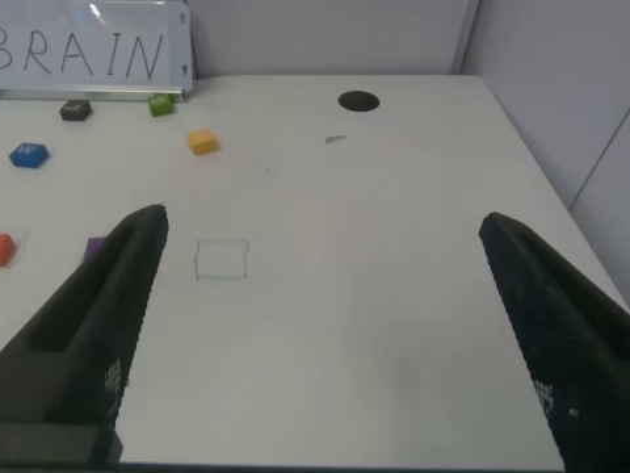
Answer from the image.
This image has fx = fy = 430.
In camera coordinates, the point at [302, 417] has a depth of 30.5 cm.
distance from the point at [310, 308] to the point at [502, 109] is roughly 42.9 cm
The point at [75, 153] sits 51.6 cm from the camera.
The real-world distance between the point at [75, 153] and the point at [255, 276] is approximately 30.9 cm.
